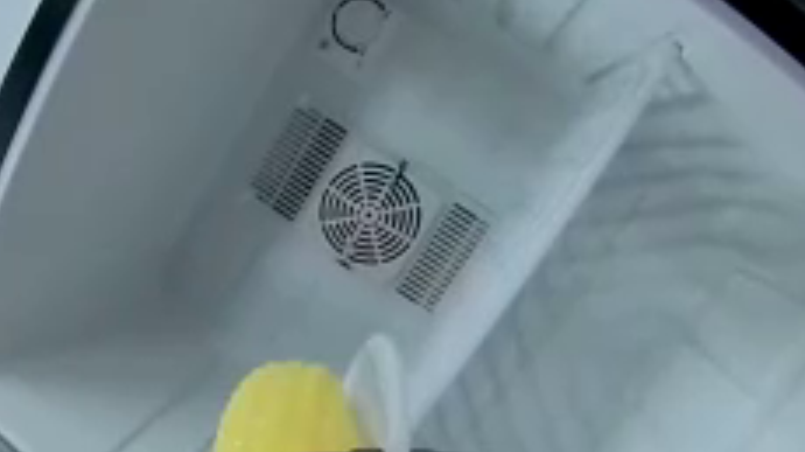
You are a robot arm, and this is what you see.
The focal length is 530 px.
Is the round fan grille located at [376, 208]'s width bigger than 0.2 m? Reply YES or NO.
NO
